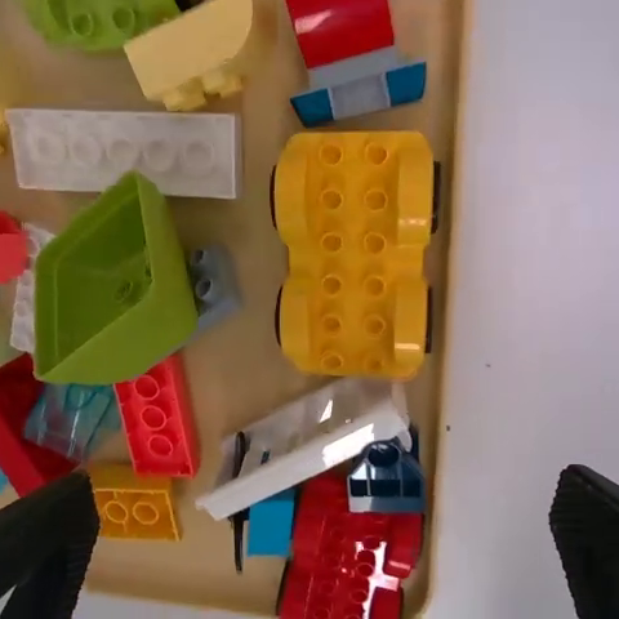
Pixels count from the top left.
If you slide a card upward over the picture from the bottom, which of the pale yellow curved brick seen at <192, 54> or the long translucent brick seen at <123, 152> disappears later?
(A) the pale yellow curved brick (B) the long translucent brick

(A)

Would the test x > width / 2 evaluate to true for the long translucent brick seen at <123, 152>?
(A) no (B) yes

(A)

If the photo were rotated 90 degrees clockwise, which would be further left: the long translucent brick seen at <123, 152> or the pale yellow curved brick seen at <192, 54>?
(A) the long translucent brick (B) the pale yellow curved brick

(A)

